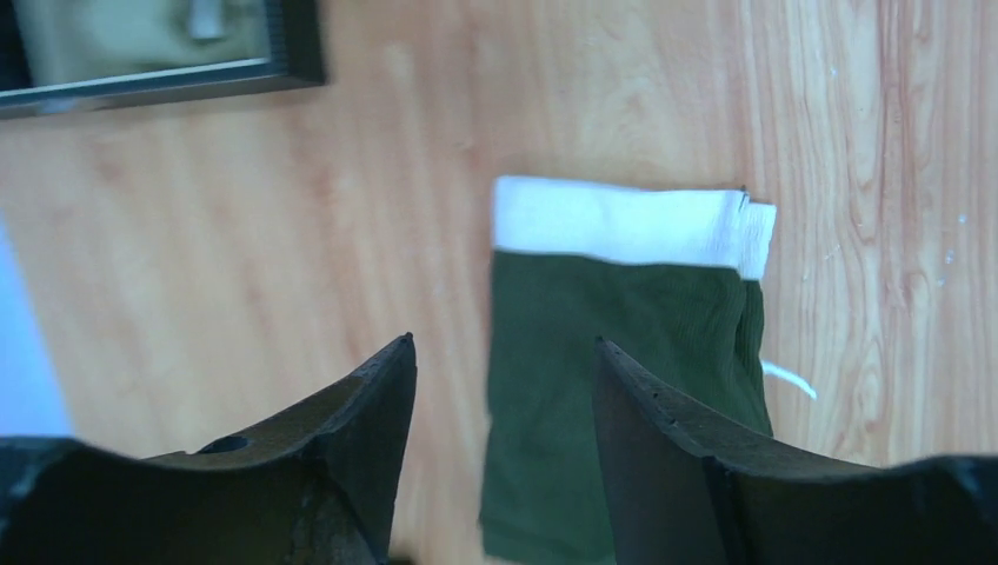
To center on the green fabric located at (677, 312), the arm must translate right.
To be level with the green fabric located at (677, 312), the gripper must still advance 7.0 centimeters.
